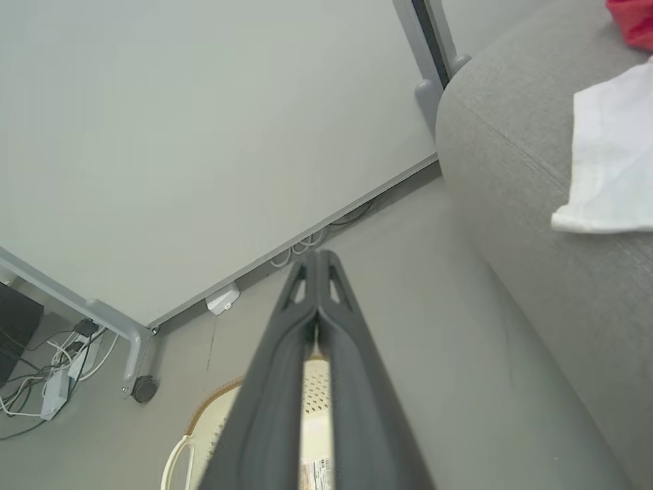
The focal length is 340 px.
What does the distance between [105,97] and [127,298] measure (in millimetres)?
510

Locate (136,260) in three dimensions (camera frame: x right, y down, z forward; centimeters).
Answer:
(-45.5, 3.8, 77.9)

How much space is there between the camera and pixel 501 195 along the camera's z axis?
0.941 feet

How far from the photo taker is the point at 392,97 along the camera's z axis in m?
0.646

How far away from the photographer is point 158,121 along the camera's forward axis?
59.6 cm

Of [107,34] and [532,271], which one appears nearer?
[532,271]

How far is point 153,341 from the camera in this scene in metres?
1.003

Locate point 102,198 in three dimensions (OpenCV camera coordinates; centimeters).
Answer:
(-46.4, -9.7, 66.7)

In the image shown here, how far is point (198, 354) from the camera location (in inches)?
33.48

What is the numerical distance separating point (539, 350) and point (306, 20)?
0.621 metres

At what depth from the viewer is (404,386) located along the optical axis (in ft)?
1.732

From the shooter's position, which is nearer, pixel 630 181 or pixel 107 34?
pixel 630 181

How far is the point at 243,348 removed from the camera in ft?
2.538

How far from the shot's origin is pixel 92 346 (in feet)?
3.812

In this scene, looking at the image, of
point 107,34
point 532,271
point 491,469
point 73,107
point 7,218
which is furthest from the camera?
point 7,218

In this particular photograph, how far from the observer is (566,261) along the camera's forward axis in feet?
0.722

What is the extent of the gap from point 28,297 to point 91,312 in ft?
4.066

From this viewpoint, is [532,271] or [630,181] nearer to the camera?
[630,181]

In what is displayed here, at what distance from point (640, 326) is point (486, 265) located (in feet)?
1.425

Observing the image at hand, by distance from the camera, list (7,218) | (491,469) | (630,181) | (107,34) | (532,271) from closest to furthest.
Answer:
(630,181), (532,271), (491,469), (107,34), (7,218)

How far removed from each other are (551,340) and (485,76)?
268 millimetres

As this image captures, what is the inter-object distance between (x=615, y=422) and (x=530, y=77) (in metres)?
0.277

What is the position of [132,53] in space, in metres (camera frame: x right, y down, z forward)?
(-0.318, -0.315, 0.524)
